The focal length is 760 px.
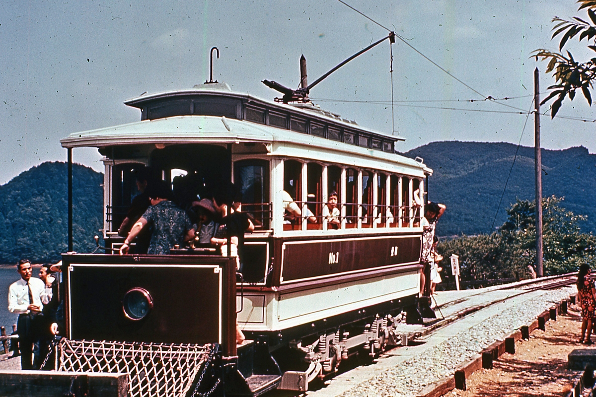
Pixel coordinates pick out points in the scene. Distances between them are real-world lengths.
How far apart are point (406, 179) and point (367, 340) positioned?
9.56 feet

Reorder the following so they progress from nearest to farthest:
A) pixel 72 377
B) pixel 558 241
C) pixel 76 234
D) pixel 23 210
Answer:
pixel 72 377, pixel 76 234, pixel 558 241, pixel 23 210

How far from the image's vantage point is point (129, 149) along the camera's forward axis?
368 inches

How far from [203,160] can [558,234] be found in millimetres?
40040

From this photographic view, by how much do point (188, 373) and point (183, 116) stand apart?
3466mm

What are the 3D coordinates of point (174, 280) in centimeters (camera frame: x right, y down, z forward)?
(-119, 79, 734)

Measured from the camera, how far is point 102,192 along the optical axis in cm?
977

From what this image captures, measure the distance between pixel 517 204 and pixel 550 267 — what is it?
1510 centimetres

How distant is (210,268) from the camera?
7.24m

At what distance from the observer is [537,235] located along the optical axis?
33.2 m

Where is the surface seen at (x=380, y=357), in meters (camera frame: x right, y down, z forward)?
(1.44, 2.78, 13.37)

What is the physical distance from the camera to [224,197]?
8.32 meters

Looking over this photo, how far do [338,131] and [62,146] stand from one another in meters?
4.70

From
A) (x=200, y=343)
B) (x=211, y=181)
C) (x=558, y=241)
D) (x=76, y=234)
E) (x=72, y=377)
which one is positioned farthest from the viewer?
(x=558, y=241)

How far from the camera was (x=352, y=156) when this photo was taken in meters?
10.7

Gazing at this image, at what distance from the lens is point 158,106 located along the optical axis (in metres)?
9.79

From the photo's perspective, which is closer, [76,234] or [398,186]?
[398,186]

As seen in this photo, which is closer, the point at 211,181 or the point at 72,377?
the point at 72,377

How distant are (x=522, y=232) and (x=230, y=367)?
44.6 metres

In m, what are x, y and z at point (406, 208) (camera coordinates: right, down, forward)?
(1.87, 0.17, 13.20)

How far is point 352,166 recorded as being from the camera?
420 inches

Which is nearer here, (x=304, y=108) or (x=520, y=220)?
(x=304, y=108)

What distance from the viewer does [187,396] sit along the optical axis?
22.2 feet
